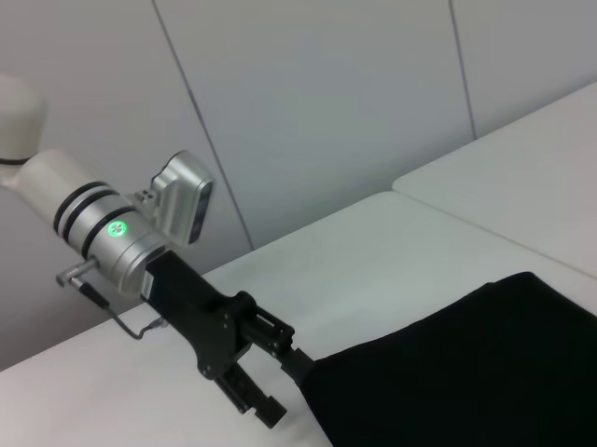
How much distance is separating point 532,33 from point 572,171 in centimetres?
28.1

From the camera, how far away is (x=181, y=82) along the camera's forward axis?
728 millimetres

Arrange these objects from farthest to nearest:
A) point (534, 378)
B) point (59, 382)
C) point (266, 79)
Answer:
point (266, 79) > point (59, 382) > point (534, 378)

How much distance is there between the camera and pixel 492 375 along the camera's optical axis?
1.436 ft

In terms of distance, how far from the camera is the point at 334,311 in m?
0.588

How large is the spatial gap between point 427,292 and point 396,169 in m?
0.343

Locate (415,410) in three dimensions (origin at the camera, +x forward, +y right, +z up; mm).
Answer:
(432, 85, -141)

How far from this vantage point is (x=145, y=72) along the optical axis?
71.0cm

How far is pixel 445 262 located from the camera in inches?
23.75

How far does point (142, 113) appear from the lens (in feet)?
2.386

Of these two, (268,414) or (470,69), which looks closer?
(268,414)

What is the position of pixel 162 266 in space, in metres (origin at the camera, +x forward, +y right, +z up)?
(0.427, -0.106, -0.031)

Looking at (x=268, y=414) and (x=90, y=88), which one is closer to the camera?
(x=268, y=414)

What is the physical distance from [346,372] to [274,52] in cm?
44.7

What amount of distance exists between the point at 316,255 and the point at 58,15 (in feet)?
1.359

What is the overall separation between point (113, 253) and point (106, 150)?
1.138 feet

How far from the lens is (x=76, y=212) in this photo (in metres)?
0.433

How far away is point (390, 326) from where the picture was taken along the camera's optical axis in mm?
536

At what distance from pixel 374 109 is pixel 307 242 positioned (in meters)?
0.228

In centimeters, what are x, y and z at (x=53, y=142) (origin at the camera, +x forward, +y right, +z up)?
(70.8, -31.0, 10.4)

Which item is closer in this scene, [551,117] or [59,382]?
[59,382]

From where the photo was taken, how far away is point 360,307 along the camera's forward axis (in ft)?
1.902

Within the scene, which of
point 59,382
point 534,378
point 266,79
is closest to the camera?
point 534,378
